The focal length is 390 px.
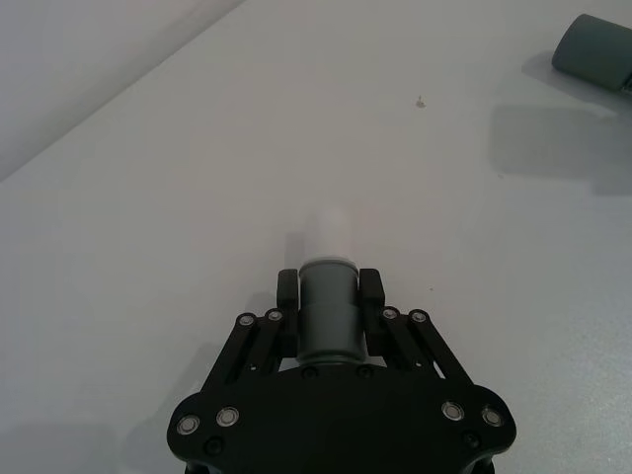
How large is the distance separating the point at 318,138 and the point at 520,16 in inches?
7.76

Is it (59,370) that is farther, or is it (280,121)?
(280,121)

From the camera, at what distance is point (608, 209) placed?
7.62 inches

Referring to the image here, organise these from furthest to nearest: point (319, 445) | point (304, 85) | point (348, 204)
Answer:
point (304, 85)
point (348, 204)
point (319, 445)

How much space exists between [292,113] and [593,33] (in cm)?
18.2

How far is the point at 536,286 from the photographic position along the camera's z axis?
16.9 cm

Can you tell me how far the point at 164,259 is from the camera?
7.02 inches

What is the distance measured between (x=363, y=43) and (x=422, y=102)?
0.065m

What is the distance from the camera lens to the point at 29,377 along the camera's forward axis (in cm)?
15.1

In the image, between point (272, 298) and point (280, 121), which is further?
point (280, 121)

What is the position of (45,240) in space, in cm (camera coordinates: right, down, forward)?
(-12.9, 0.1, 18.4)

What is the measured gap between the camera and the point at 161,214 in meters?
0.190

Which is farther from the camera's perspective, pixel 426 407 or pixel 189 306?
pixel 189 306

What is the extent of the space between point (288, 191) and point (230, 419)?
0.410 feet

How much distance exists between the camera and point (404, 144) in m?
0.211

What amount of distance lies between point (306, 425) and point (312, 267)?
0.072 meters

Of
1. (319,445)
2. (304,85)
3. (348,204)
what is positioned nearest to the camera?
(319,445)

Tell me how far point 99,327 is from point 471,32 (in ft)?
0.960

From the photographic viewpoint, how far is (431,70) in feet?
0.810

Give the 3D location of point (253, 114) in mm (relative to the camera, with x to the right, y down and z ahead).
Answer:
(-36, -73, 226)

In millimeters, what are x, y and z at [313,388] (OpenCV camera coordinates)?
(0, 39, 100)

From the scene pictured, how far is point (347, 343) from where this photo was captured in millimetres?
133

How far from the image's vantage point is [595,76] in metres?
0.231
